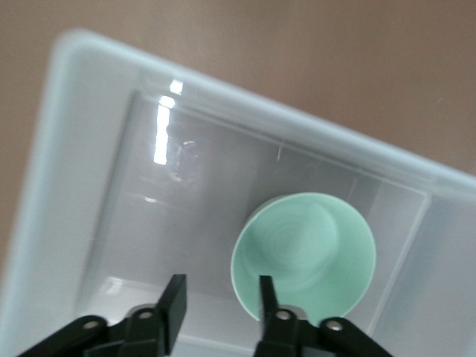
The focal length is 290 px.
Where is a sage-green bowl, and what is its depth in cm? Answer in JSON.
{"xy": [305, 252], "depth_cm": 26.3}
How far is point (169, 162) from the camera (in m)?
0.237
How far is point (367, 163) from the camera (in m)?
0.253
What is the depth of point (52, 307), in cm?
24.8
